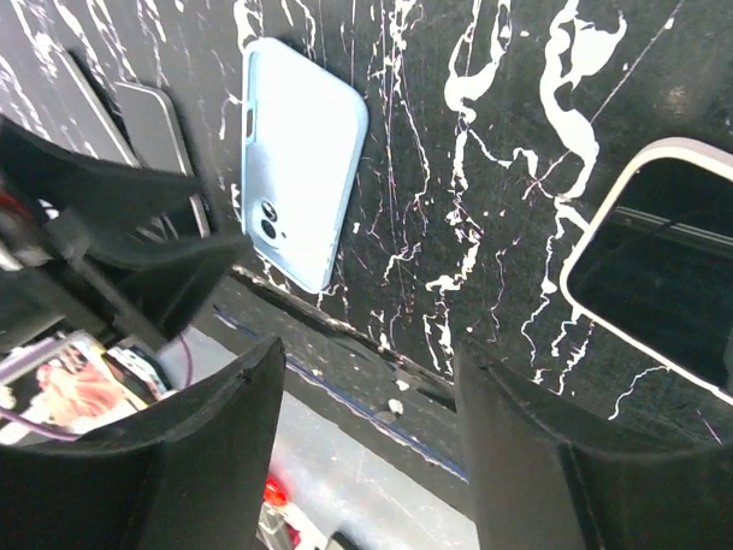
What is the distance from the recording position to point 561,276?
0.19 m

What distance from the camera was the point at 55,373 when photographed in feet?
4.27

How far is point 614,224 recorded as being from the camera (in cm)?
16.4

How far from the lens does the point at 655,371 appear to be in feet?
0.65

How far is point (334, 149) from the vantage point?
24.8cm

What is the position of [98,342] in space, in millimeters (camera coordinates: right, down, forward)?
(-140, 35, 246)

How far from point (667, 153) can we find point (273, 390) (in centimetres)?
13.8

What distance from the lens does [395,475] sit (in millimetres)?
425

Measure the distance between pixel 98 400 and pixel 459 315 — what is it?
1458 mm

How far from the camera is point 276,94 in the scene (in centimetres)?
25.7

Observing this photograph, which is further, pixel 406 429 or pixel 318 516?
pixel 318 516

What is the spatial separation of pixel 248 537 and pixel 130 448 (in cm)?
6.1

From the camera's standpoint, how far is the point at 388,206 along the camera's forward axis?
25.0 cm

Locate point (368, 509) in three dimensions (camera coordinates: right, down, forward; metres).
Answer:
(0.003, 0.262, 0.519)

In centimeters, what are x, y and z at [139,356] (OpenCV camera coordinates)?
(-39.8, 14.3, 82.3)

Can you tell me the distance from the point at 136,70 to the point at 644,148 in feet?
1.11

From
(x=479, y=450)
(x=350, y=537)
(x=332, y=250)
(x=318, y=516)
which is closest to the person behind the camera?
(x=479, y=450)

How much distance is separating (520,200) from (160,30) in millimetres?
252

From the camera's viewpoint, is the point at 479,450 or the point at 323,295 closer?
the point at 479,450

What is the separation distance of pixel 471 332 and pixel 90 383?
1.42 meters

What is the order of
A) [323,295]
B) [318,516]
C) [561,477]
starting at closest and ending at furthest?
1. [561,477]
2. [323,295]
3. [318,516]

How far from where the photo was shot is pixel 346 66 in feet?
0.72
